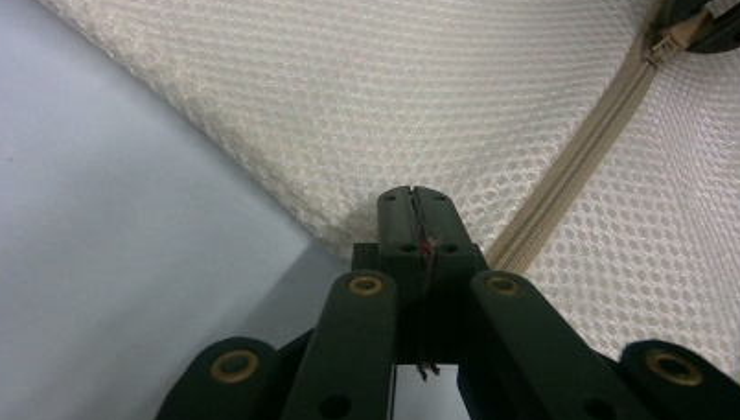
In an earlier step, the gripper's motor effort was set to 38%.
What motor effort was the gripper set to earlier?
38%
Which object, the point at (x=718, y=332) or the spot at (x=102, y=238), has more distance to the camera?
point at (x=718, y=332)
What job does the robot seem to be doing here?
Opening or closing a zipper
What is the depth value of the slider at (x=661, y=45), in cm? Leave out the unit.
15.4
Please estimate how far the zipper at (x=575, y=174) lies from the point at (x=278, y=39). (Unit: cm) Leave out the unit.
10.2
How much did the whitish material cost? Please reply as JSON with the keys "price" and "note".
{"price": null, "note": "The photo can't show what it cost."}
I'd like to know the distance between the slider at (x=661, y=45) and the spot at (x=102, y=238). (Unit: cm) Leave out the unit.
20.2
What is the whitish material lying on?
A smooth, pale bluish-grey surface
